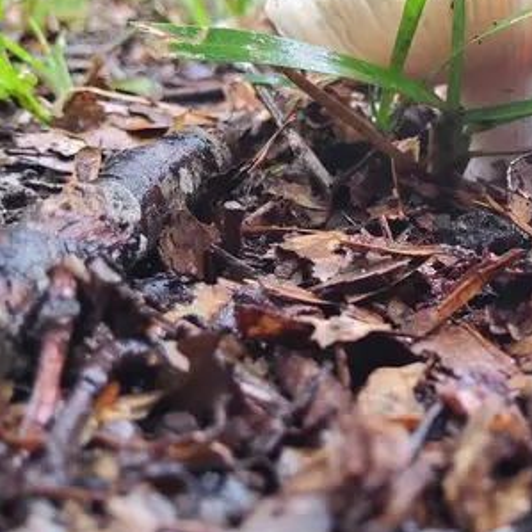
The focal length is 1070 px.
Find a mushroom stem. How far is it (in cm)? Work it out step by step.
Position in the image: (507, 130)
Opposite edges: (488, 178), (511, 72)
Size in pixels = √((511 − 488)² + (178 − 72)²) = 108 px
Actual size ≈ 2.0 cm
Distance = focal length × actual size ÷ size in pixels = 1070 × 2.0 ÷ 108 = 19.8 cm
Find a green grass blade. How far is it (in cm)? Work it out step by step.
Position in the image: (282, 56)
Opposite edges: (139, 24), (442, 102)
Size in pixels = √((442 − 139)² + (102 − 24)²) = 313 px
Actual size ≈ 4.9 cm
Distance = focal length × actual size ÷ size in pixels = 1070 × 4.9 ÷ 313 = 16.8 cm
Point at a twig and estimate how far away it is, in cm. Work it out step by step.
Position in the image: (52, 349)
Opposite edges: (34, 429), (66, 267)
Size in pixels = √((66 − 34)² + (429 − 267)²) = 165 px
Actual size ≈ 2.0 cm
Distance = focal length × actual size ÷ size in pixels = 1070 × 2.0 ÷ 165 = 13.0 cm
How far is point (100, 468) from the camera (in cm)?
11.8
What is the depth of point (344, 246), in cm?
16.3
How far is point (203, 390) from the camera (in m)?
0.128
